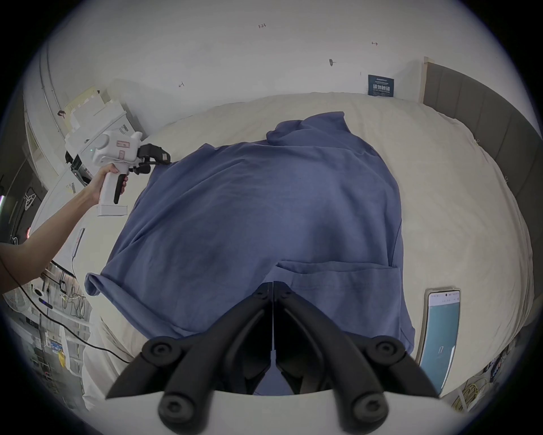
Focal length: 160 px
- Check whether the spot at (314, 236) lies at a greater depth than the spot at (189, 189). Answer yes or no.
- No
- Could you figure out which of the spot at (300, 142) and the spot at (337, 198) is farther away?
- Farther: the spot at (300, 142)
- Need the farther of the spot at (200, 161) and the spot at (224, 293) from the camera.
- The spot at (200, 161) is more distant.
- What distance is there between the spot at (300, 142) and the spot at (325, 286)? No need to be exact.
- My estimate is 283 millimetres.
